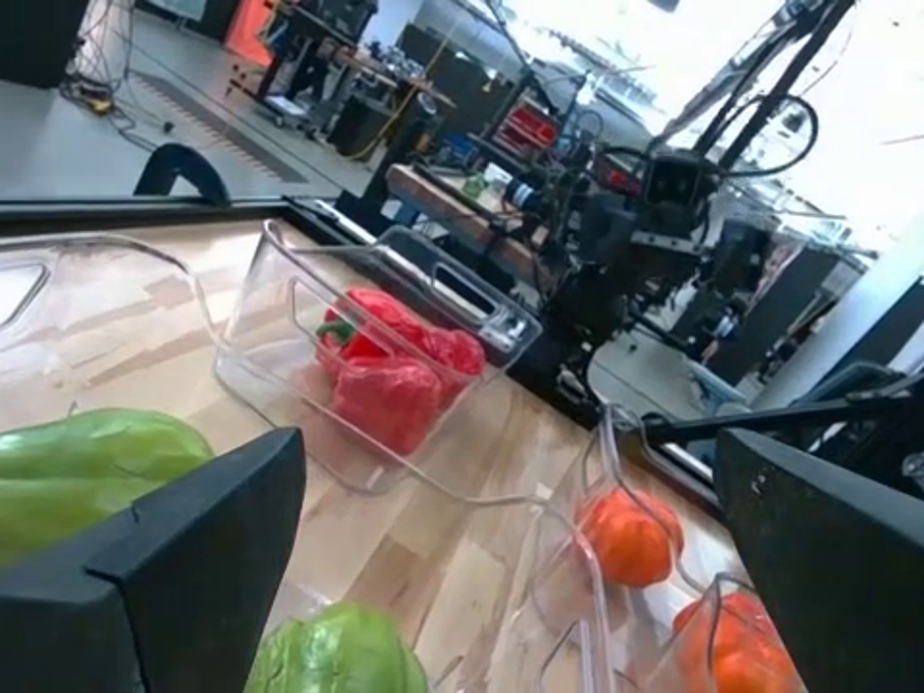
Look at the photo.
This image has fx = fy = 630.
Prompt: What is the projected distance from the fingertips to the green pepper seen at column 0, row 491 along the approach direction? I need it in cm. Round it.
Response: about 8 cm

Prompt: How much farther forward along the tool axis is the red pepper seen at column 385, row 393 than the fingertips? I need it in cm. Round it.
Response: about 29 cm

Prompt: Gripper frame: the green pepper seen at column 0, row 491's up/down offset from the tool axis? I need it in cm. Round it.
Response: 6 cm down

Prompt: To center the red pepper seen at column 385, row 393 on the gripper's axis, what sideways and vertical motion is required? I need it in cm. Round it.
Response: 6 cm left / 11 cm down

